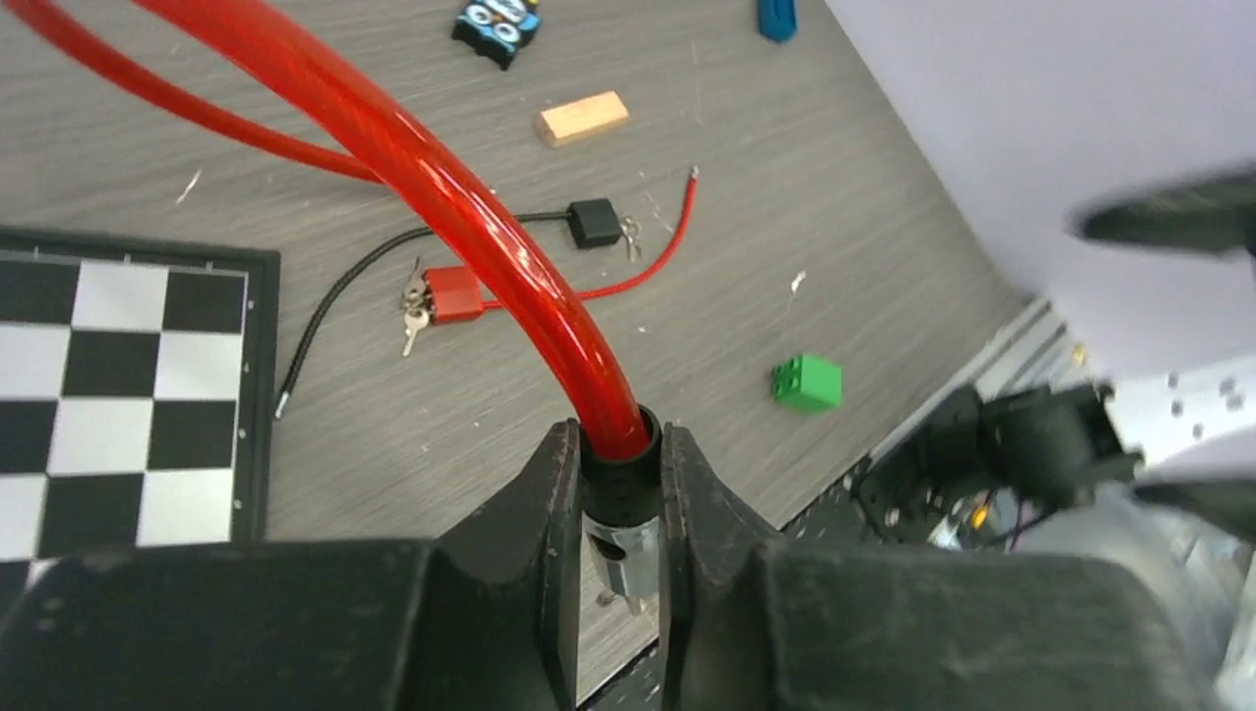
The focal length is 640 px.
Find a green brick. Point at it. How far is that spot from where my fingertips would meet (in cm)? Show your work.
Where the fingertips would meet: pixel (614, 436), depth ≈ 14.9 cm
Green brick: pixel (804, 376), depth ≈ 48.4 cm
Ahead = object depth − fingertip depth = 48.4 − 14.9 = 33.5 cm
Right of the fingertips ≈ 13.7 cm
Down from the fingertips ≈ -0.3 cm
Straight-line distance = √(ahead² + right² + down²) = √(33.5² + 13.7² + (-0.3)²) = 36.2 cm
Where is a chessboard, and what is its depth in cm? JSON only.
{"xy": [137, 317], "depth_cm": 31.7}
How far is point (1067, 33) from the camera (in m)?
0.60
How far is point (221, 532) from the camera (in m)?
0.30
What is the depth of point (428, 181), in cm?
11.3
